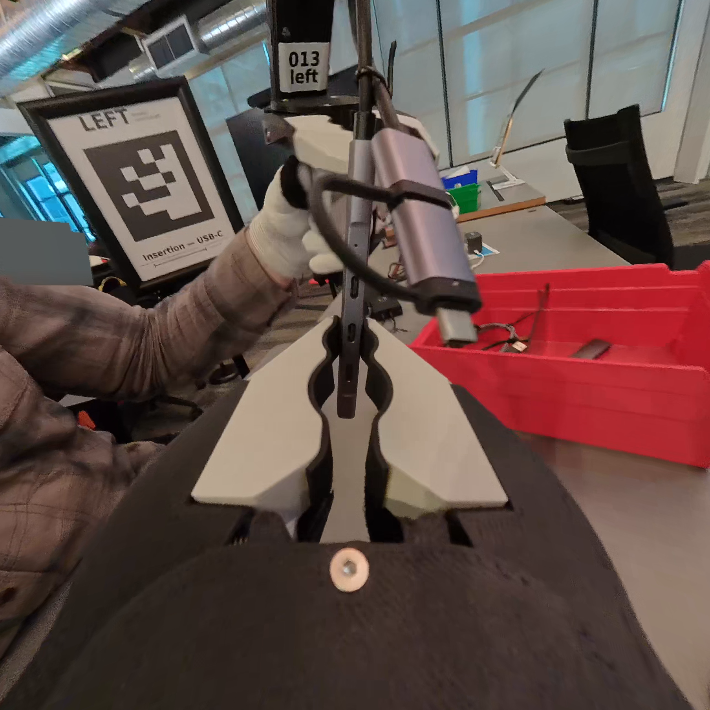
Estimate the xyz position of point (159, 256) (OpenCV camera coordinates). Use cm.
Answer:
(-37.9, -19.1, 59.8)

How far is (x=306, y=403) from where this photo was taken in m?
0.086

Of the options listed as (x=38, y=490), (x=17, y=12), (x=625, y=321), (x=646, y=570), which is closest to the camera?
(x=646, y=570)

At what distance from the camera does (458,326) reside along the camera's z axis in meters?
0.061

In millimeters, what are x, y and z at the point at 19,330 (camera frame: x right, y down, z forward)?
(-339, -25, 311)

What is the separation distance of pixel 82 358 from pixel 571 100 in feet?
17.463

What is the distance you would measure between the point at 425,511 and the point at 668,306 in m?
0.464

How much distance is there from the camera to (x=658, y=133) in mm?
3649

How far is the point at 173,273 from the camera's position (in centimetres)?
61.8

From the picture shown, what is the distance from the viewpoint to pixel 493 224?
1.380 m

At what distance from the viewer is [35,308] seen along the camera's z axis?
321 mm

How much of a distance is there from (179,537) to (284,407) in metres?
0.036

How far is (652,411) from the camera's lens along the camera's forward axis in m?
0.248

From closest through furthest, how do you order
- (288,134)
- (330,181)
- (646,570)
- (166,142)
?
1. (330,181)
2. (288,134)
3. (646,570)
4. (166,142)

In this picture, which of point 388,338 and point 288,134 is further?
point 288,134

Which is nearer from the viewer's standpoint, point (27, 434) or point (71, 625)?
point (71, 625)

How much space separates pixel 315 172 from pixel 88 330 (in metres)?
0.365

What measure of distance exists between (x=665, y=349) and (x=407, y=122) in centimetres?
40.7

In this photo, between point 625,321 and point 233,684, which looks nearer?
point 233,684

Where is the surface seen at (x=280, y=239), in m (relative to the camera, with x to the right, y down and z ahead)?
(-0.070, -0.108, 0.292)

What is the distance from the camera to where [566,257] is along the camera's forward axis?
85.7 cm

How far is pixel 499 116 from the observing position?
3975 mm

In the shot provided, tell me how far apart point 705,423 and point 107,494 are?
53.9 cm
